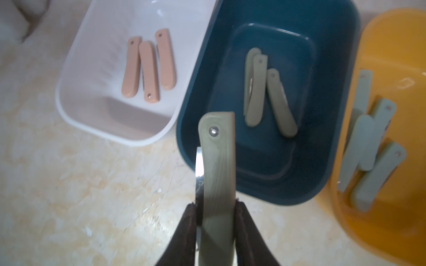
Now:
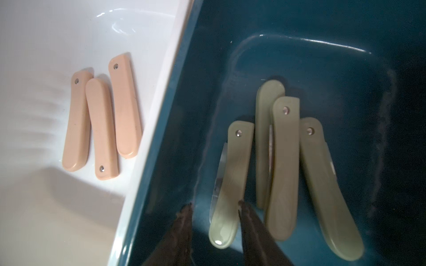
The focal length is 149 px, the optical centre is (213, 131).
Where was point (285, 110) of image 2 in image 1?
[259, 61]
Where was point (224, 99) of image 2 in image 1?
[227, 58]
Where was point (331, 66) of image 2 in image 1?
[287, 44]
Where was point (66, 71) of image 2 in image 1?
[125, 36]
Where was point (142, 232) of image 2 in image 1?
[190, 99]
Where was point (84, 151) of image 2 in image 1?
[136, 86]
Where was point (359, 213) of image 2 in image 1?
[296, 118]
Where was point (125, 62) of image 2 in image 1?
[166, 33]
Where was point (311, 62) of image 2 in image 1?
[276, 41]
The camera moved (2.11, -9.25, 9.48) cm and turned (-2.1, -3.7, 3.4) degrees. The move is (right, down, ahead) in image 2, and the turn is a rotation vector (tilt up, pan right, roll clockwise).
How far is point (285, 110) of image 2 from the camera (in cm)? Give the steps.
Same point in image 1: (259, 61)
Lens distortion: small, but non-square pixels can throw off triangulation
Depth ≈ 11.8 cm
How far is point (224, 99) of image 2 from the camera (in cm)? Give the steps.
Same point in image 1: (227, 58)
Lens distortion: small, but non-square pixels can throw off triangulation
Depth ≈ 14.3 cm
